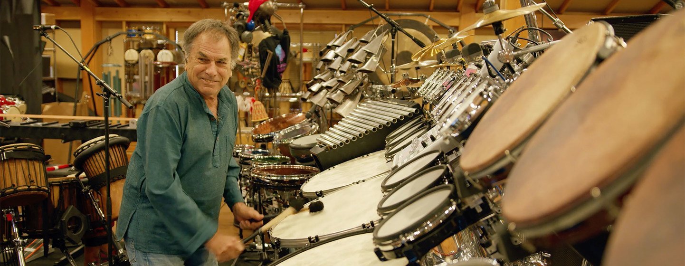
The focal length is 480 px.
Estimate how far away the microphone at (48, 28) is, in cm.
316.2
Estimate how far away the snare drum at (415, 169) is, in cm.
174.7
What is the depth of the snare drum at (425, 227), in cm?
110.4
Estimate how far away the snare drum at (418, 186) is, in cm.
144.9
